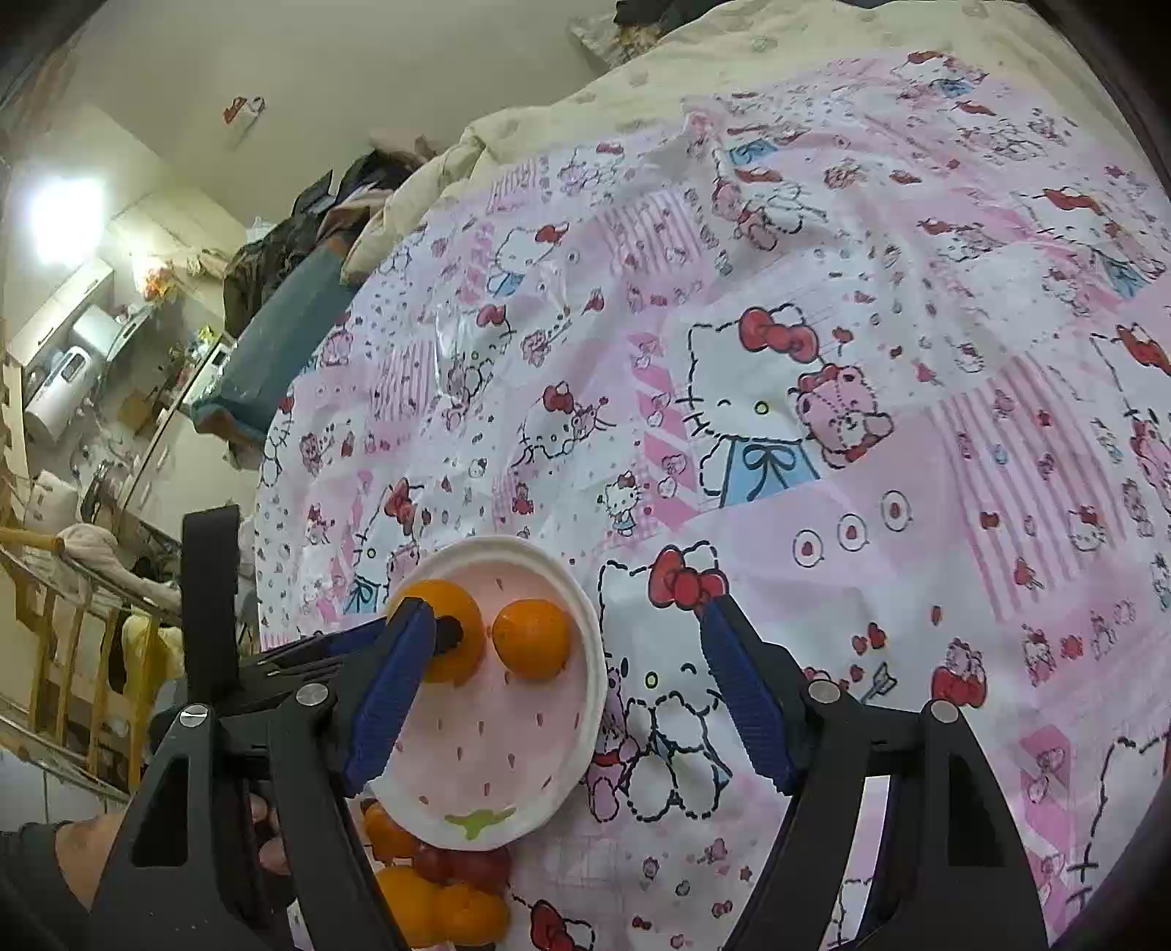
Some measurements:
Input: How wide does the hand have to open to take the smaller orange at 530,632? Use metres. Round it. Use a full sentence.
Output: The smaller orange at 530,632 is roughly 0.04 m across.
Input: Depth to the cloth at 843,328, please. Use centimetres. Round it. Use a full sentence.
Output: From where the picture was taken, the cloth at 843,328 is about 21 cm away.
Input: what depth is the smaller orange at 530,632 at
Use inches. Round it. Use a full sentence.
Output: From where the picture was taken, the smaller orange at 530,632 is about 9 in away.
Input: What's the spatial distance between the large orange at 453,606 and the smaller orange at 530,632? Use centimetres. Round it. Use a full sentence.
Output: The straight-line distance between the large orange at 453,606 and the smaller orange at 530,632 is 5 cm.
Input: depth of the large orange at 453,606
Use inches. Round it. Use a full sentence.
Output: The estimated depth of the large orange at 453,606 from the camera is 9 in.
